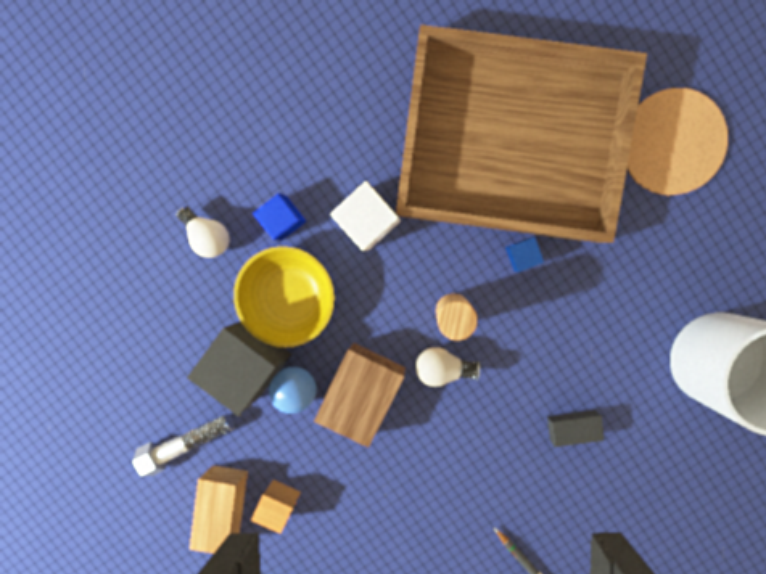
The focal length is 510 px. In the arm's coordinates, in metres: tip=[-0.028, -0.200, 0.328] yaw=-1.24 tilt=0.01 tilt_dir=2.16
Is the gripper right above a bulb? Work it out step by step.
Bulb: pixel (444, 367)
Spot straight below the gripper: (425, 366)
Error right in the image ≈ 0.016 m
Error up in the image ≈ -0.001 m
Image right, in the arm's axes = (cos(yaw), sin(yaw)) = (cos(-1.24), sin(-1.24)) = (0.325, -0.946)
Image up, in the arm's axes = (-sin(yaw), cos(yaw)) = (0.946, 0.325)
Move = error right × image right + error up × image up = 0.016 × (0.325, -0.946) + (-0.001) × (0.946, 0.325) = (0.004, -0.015) m
Target = tip + move = (-0.028, -0.200) + (0.004, -0.015) = (-0.024, -0.215) m
Length of the move = √(0.004² + (-0.015)²) = 0.016 m
Lined up (within 0.02 m)? 0.016 < 0.02, so yes
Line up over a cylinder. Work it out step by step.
Cylinder: pixel (456, 317)
Spot straight below the gripper: (425, 366)
Error right in the image ≈ 0.023 m
Error up in the image ≈ 0.046 m
Image right, in the arm's axes = (cos(yaw), sin(yaw)) = (cos(-1.24), sin(-1.24)) = (0.325, -0.946)
Image up, in the arm's axes = (-sin(yaw), cos(yaw)) = (0.946, 0.325)
Move = error right × image right + error up × image up = 0.023 × (0.325, -0.946) + 0.046 × (0.946, 0.325) = (0.051, -0.007) m
Target = tip + move = (-0.028, -0.200) + (0.051, -0.007) = (0.023, -0.207) m
Length of the move = √(0.051² + (-0.007)²) = 0.051 m
Lined up before moving (within 0.02 m)? 0.051 ≥ 0.02, so no
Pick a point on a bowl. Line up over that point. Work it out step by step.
Bowl: pixel (284, 296)
Spot straight below the gripper: (425, 366)
Error right in the image ≈ -0.125 m
Error up in the image ≈ 0.058 m
Image right, in the arm's axes = (cos(yaw), sin(yaw)) = (cos(-1.24), sin(-1.24)) = (0.325, -0.946)
Image up, in the arm's axes = (-sin(yaw), cos(yaw)) = (0.946, 0.325)
Move = error right × image right + error up × image up = -0.125 × (0.325, -0.946) + 0.058 × (0.946, 0.325) = (0.014, 0.137) m
Target = tip + move = (-0.028, -0.200) + (0.014, 0.137) = (-0.014, -0.063) m
Length of the move = √(0.014² + 0.137²) = 0.138 m
Lined up before moving (within 0.02 m)? 0.138 ≥ 0.02, so no
